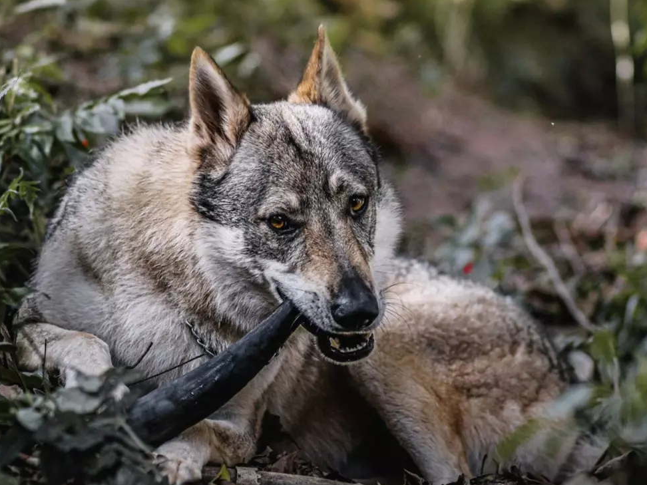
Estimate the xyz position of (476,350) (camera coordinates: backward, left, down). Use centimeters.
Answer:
(-524, -93, 66)

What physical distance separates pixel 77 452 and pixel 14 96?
2337 mm

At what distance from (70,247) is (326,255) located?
138 cm

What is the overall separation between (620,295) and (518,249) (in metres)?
1.83

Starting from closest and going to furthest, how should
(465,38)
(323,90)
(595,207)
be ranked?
(323,90)
(595,207)
(465,38)

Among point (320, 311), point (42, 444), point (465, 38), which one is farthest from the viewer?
point (465, 38)

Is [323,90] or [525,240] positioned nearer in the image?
[323,90]

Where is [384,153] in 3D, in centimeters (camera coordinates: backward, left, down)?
(-975, -70, -104)

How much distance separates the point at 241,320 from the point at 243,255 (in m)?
0.36

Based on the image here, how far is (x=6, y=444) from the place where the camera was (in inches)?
119

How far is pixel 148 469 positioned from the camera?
10.6 feet

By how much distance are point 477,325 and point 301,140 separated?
6.01 feet

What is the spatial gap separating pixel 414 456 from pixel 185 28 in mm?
4133

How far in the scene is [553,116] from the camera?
43.2 ft

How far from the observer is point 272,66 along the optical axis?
923cm

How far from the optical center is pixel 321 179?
414cm

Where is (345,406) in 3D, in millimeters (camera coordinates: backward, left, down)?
(-4980, -124, 958)

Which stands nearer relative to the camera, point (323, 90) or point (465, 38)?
point (323, 90)

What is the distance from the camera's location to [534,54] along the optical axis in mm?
12791

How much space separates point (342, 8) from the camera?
12.6 metres

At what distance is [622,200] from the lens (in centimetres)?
938

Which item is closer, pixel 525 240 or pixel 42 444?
pixel 42 444

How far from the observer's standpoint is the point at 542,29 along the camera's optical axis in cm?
1296
